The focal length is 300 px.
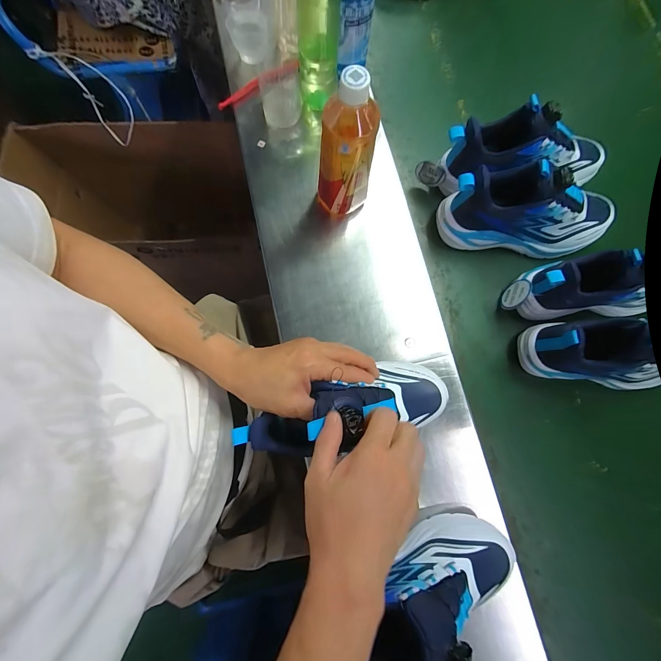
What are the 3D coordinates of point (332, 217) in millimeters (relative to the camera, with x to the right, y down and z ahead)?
(3, -175, 463)

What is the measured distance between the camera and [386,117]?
0.541 metres

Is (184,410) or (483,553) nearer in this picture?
(184,410)

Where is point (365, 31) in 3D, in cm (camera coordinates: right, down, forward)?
(4.9, -41.8, 41.7)

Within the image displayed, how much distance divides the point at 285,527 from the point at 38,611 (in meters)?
0.363

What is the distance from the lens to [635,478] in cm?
43.1

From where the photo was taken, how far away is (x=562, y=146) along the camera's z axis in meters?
0.425

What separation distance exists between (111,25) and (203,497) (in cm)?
105.4

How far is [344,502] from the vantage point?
0.231m

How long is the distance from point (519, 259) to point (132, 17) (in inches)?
38.27

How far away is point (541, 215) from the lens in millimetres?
409

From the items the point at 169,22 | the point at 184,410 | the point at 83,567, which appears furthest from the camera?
the point at 169,22

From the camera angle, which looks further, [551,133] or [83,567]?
[551,133]

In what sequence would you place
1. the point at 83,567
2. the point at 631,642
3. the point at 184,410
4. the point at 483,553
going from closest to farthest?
the point at 83,567
the point at 184,410
the point at 483,553
the point at 631,642

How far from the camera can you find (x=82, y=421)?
0.707 ft

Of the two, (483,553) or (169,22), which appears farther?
(169,22)

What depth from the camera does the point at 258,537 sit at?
447mm

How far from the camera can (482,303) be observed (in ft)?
1.555

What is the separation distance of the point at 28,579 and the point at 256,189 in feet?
1.569

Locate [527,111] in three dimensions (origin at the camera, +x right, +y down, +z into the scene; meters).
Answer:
(0.262, -0.291, 0.397)

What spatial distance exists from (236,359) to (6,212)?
0.728ft

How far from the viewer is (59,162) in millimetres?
859

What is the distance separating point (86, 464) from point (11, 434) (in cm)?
5.2
